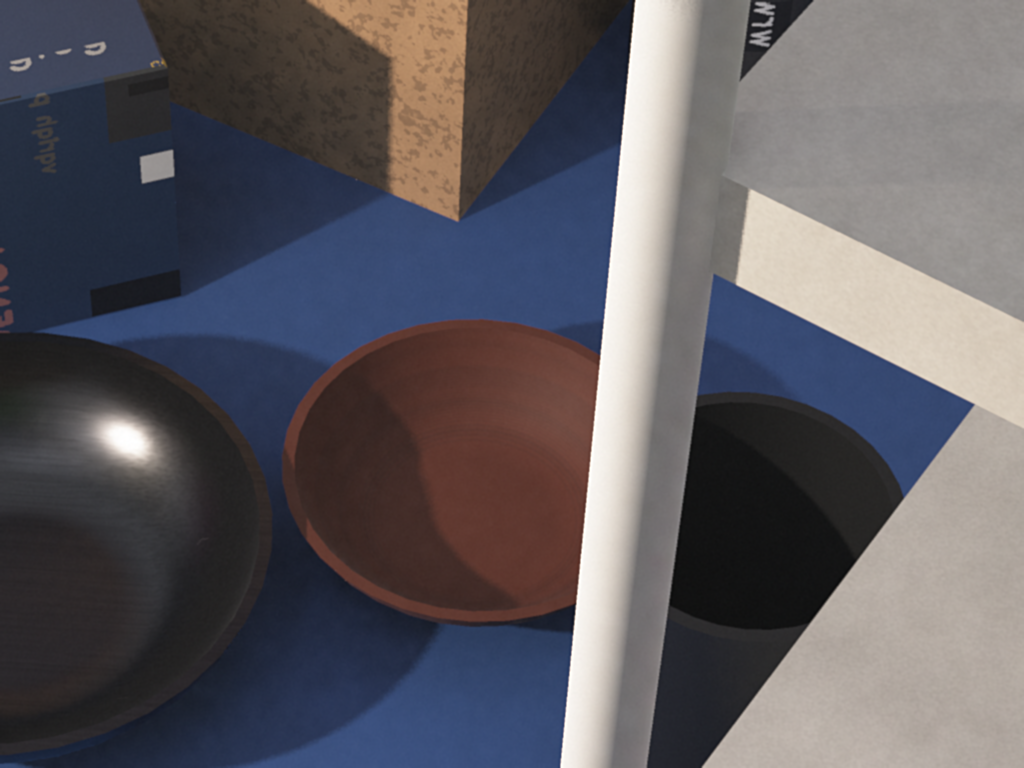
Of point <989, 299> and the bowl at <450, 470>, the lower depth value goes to point <989, 299>.
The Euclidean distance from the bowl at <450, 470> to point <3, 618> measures 5 inches.
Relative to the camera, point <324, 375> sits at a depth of 30 inches.
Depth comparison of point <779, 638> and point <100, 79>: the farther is point <100, 79>.
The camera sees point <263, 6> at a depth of 32 inches.
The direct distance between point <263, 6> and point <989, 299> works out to 20 inches.
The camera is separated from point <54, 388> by 30 inches.
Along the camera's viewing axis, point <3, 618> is 29 inches out.
